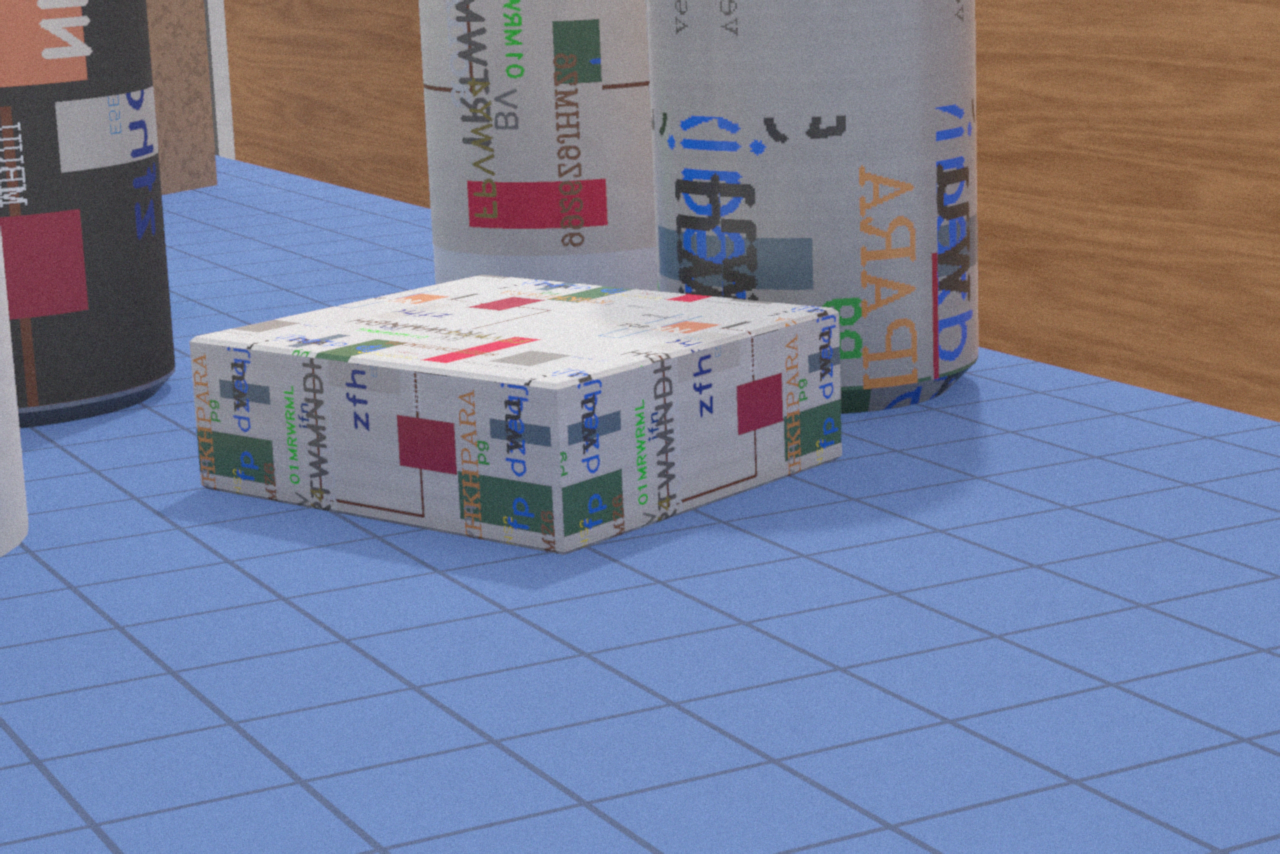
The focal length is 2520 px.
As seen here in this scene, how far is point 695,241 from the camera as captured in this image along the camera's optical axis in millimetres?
493

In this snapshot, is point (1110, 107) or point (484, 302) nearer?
point (484, 302)

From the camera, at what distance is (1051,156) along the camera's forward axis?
0.962 meters

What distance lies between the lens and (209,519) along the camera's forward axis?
17.05 inches

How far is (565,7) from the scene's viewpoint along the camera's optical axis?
1.970 feet

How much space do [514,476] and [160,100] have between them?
0.519m

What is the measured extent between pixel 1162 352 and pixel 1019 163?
0.106 meters

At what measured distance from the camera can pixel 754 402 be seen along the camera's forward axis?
43.5 centimetres

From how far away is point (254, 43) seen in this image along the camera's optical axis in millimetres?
1751

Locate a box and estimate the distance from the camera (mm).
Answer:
[519, 407], 400 mm

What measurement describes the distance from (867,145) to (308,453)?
0.124m

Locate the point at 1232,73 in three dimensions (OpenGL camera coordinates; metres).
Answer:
(0.203, 0.121, -0.865)

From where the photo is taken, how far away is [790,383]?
44.3 cm

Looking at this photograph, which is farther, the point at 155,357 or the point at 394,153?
the point at 394,153

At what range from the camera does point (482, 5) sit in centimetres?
60.4

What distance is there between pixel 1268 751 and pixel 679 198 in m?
0.221

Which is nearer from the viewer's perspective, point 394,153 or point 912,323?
point 912,323

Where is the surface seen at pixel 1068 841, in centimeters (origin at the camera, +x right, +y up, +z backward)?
(4.7, -4.6, -27.7)
